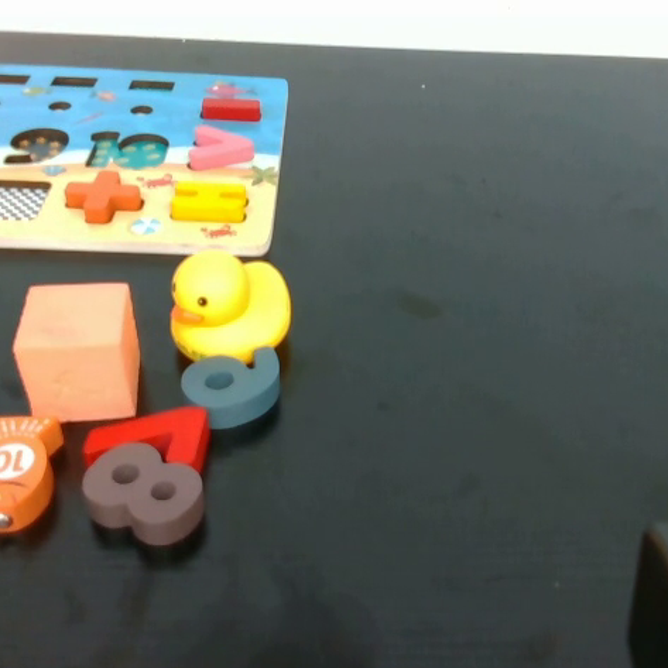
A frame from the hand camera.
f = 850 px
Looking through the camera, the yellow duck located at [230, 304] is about 30 centimeters away.
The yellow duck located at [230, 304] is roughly 4 centimeters across.
